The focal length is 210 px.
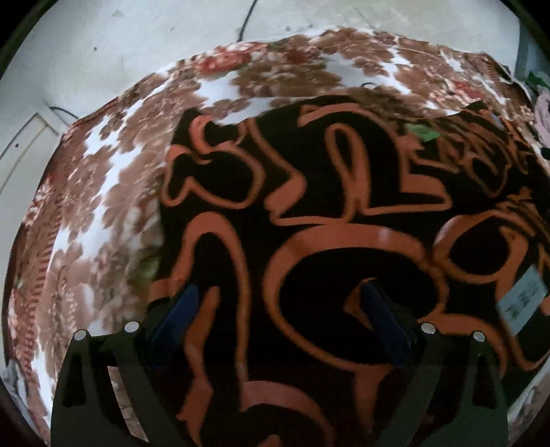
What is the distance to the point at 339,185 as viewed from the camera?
128mm

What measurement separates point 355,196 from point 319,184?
24 millimetres

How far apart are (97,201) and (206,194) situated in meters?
0.254

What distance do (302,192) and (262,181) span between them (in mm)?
29

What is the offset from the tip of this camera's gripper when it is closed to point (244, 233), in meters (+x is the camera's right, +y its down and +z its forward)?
(-0.021, -0.030, -0.003)

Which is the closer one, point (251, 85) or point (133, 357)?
point (133, 357)

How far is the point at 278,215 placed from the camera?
0.128 m

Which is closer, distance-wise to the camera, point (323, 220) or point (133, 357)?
point (133, 357)

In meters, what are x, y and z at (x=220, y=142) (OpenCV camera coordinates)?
(-0.049, -0.070, 0.162)

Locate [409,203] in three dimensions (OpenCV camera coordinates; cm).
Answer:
(8.4, -1.5, 11.6)

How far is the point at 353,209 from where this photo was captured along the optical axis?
0.397 ft

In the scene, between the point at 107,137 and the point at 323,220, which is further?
the point at 107,137

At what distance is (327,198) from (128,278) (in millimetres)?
196

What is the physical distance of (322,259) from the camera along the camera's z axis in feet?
0.375

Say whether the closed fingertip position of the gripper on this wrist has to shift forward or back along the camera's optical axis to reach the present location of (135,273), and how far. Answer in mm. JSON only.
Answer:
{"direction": "forward", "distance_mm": 39}

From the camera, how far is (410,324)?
67mm

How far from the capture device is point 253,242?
4.92 inches

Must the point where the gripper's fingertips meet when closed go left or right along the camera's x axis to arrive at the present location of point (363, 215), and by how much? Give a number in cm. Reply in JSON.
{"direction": "right", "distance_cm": 5.1}

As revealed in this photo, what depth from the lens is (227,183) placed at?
14.2 cm

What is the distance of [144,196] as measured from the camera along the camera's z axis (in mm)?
220

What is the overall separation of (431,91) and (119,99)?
2.744ft

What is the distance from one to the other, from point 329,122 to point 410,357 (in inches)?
6.16

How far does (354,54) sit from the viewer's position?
0.362 m

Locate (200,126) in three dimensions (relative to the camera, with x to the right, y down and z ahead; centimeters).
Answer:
(-7.0, -8.9, 16.5)

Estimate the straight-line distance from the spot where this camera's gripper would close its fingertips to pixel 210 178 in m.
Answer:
0.086

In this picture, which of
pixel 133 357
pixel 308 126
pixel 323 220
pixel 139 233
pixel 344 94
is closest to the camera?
pixel 133 357

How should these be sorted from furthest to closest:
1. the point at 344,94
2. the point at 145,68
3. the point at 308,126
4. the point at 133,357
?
the point at 145,68
the point at 344,94
the point at 308,126
the point at 133,357
